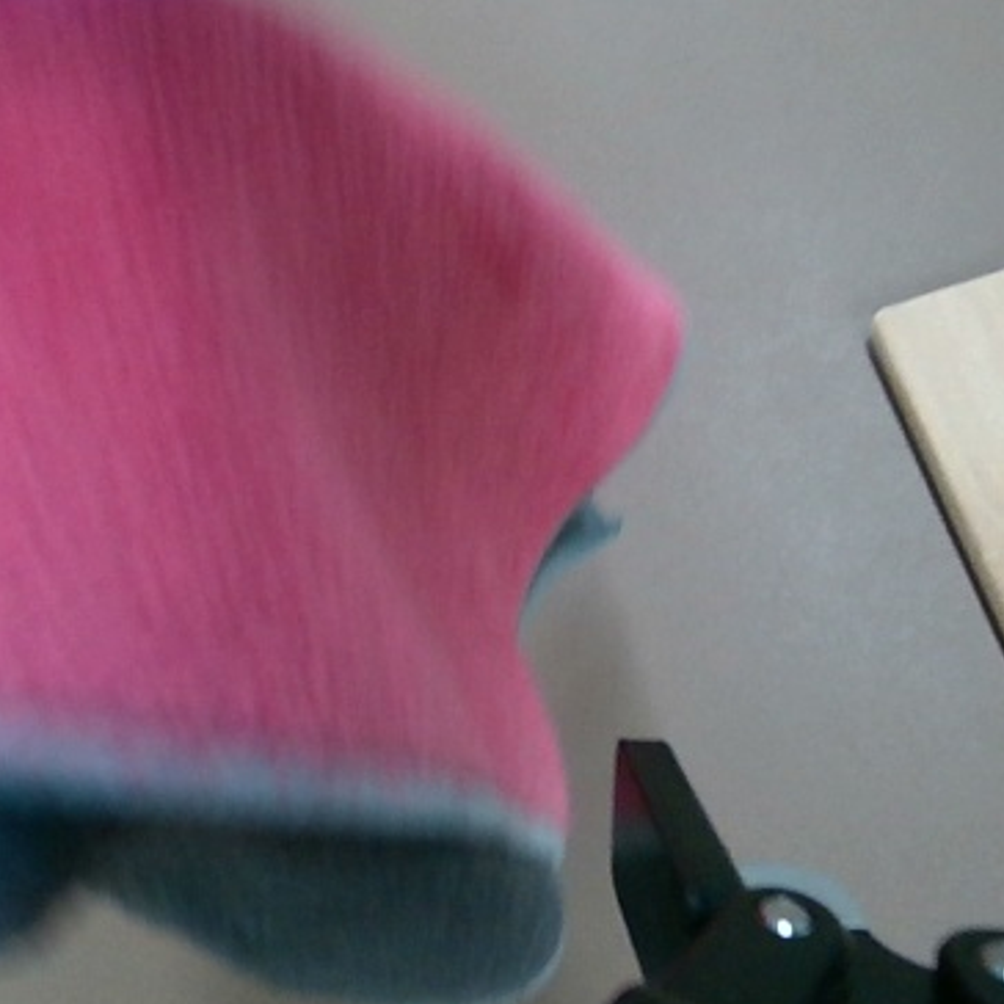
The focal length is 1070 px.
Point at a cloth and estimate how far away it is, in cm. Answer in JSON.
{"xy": [241, 373], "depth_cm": 10.4}
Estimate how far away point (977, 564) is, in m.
0.37
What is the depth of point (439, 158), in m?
0.13
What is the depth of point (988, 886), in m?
0.34
